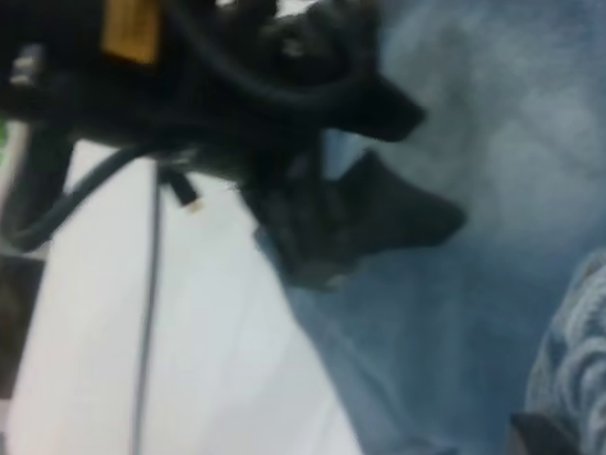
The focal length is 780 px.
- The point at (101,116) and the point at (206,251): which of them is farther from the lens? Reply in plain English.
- The point at (206,251) is the farther one.
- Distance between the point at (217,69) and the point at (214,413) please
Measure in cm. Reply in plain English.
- About 29.0 cm apart.
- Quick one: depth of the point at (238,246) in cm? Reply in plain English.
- Roughly 51.0 cm.
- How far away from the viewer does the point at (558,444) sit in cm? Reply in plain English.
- 11.3 cm from the camera.
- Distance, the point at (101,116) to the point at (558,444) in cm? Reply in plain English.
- roughly 19.2 cm
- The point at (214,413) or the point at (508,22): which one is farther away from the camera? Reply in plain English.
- Probably the point at (214,413).
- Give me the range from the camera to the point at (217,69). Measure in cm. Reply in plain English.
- Around 26.6 cm.
